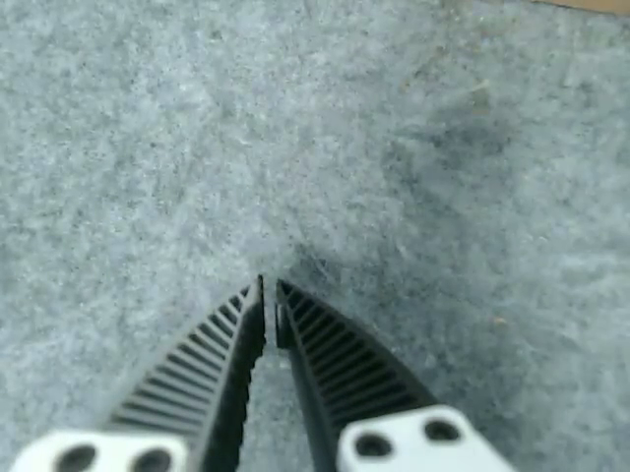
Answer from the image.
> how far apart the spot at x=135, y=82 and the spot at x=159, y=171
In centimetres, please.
4
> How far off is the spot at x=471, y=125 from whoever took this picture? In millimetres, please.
156
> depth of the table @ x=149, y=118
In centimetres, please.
15
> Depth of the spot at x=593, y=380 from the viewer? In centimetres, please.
13
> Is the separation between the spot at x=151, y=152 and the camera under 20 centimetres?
yes
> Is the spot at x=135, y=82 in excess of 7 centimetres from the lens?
yes
